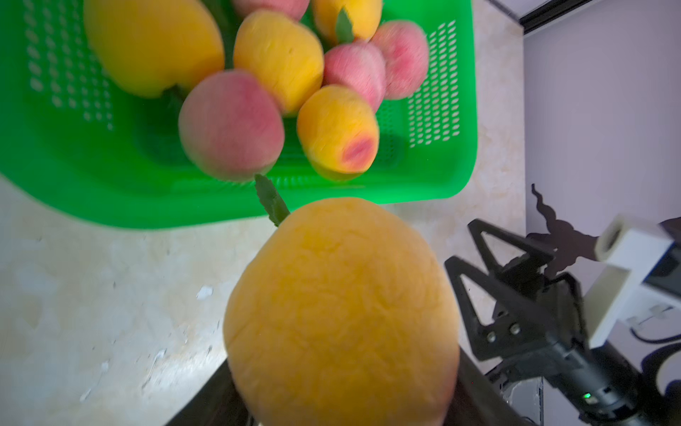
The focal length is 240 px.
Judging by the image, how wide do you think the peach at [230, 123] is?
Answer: 6.8 centimeters
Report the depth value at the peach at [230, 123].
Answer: 15.0 centimeters
